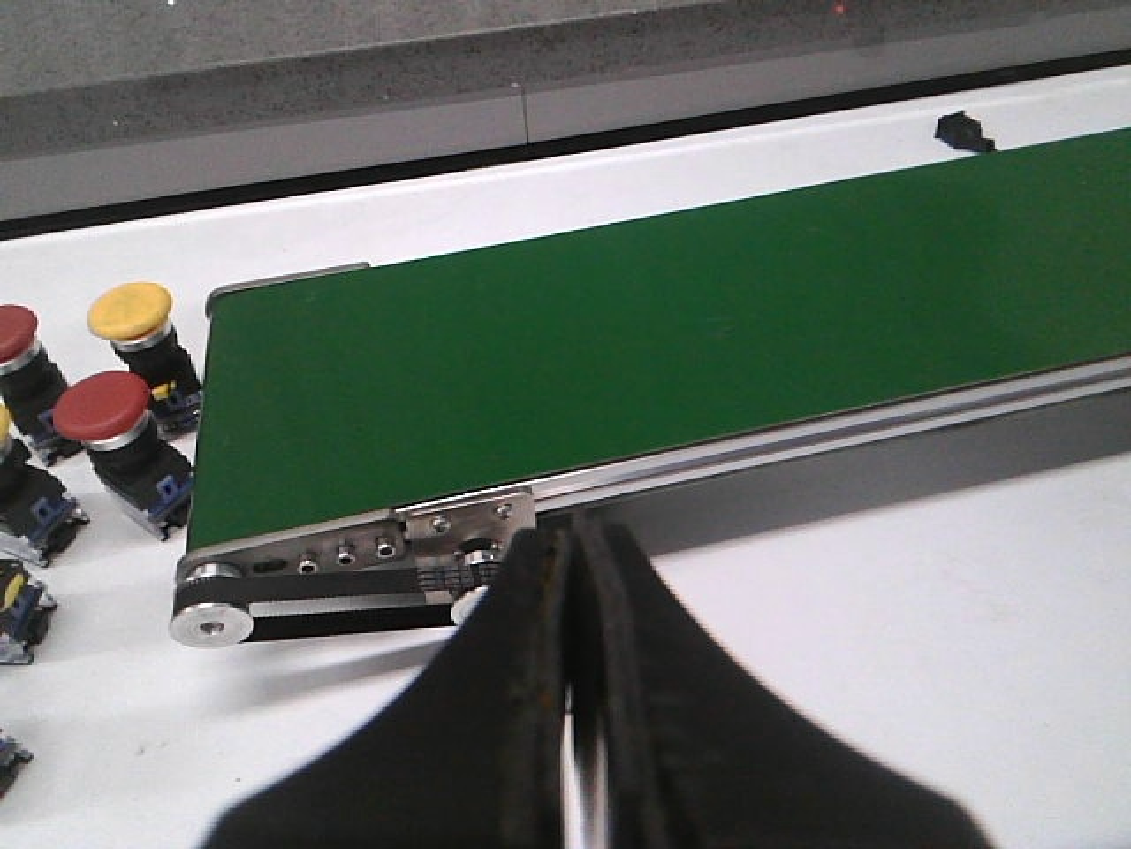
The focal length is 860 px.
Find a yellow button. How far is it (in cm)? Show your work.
Pixel: (131, 310)
Endpoints: (89, 311), (168, 311)
Span in the image = 168 - 89 = 79 px
Physical span ≈ 3.6 cm
Depth = focal length · physical span / span in the image = 860 · 3.6 / 79 = 39.2 cm
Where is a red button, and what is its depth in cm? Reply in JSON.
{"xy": [103, 405], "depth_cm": 36.5}
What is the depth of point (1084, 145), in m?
0.460
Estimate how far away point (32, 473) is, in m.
0.387
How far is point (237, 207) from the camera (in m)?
0.592
